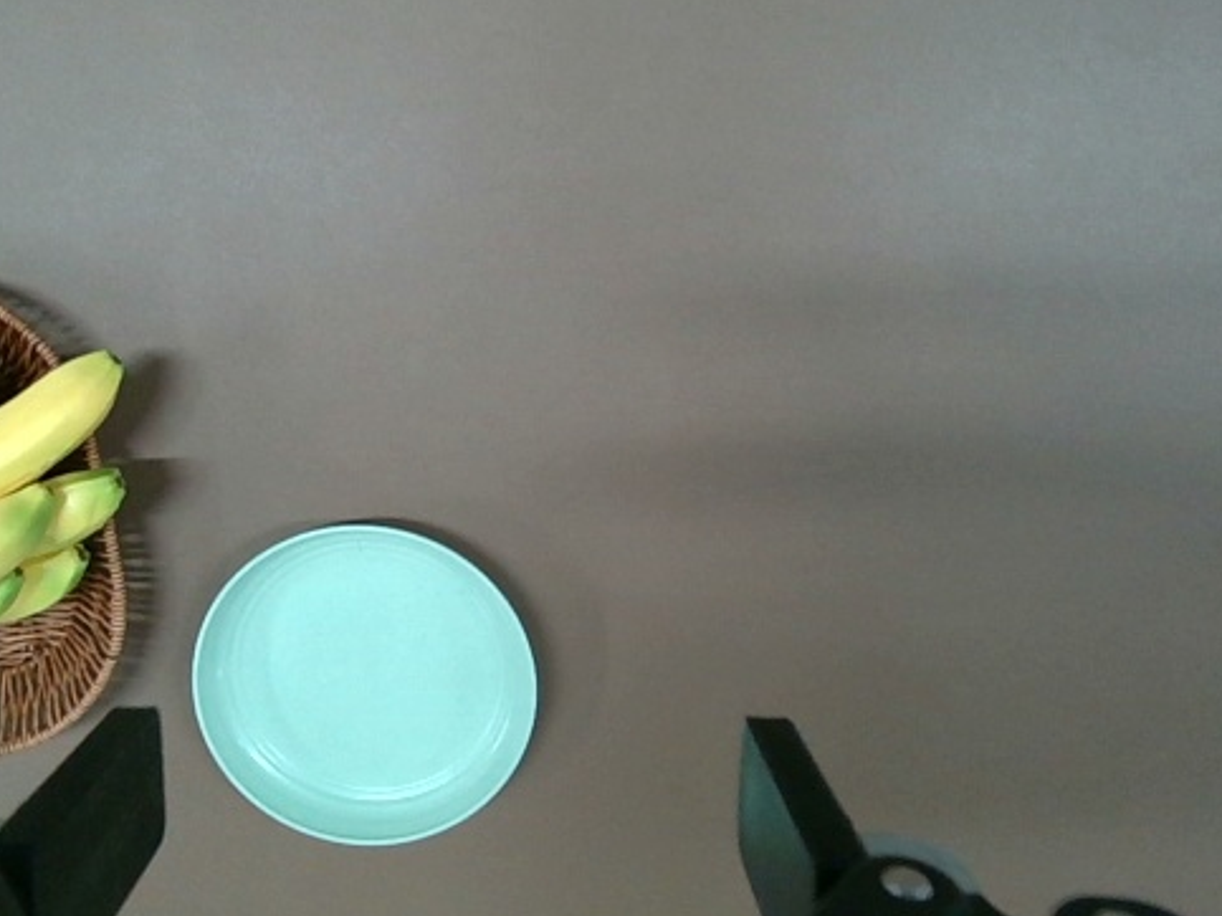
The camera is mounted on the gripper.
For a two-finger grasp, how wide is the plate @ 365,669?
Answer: 7.8 in
